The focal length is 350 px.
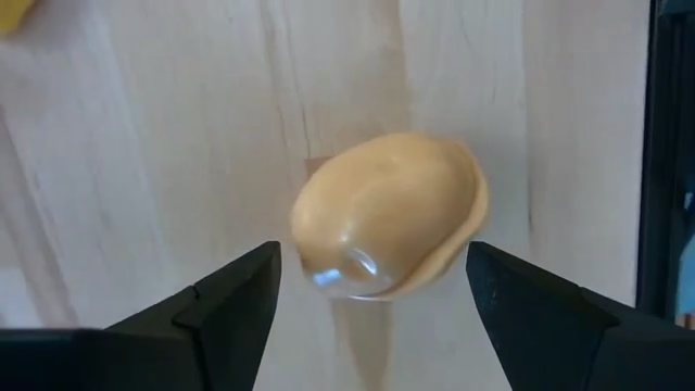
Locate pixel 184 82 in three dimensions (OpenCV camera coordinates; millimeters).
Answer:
(-48, -34, 102)

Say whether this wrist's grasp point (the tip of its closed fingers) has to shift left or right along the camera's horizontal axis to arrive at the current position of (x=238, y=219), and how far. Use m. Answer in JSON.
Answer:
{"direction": "left", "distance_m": 0.046}

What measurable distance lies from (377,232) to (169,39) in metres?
0.081

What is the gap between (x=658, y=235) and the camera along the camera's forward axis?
5.44 inches

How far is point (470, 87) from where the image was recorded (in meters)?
0.115

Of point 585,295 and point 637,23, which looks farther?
point 637,23

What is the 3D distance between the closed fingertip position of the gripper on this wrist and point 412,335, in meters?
0.041

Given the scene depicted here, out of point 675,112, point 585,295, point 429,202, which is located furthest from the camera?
point 675,112

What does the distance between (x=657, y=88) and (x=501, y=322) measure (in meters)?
0.107

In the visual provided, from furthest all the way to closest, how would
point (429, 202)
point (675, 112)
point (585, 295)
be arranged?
1. point (675, 112)
2. point (429, 202)
3. point (585, 295)

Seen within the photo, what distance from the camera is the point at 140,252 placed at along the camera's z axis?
4.31 inches

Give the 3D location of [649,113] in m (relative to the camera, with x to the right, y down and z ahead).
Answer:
(0.109, -0.031, 0.127)

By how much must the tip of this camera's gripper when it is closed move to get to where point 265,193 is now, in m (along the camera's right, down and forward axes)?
(-0.037, -0.021, 0.002)

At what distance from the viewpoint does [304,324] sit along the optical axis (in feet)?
0.405

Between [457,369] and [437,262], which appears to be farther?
[457,369]

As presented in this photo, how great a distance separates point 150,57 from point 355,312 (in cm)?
10.3

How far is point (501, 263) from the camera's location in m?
0.089

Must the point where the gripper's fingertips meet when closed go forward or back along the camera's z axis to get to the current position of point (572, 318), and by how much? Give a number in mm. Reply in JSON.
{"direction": "back", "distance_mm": 45}

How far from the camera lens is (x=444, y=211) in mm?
106

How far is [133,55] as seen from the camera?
9.8cm

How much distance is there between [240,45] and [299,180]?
0.143 ft

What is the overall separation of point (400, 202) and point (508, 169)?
0.048 m

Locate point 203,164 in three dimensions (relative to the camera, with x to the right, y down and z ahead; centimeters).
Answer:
(-4.5, -1.1, 10.7)

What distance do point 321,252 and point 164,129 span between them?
59 millimetres

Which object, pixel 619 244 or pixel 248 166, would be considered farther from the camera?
pixel 619 244

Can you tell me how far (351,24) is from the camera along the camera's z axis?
0.347 ft

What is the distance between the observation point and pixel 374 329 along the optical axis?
128 mm
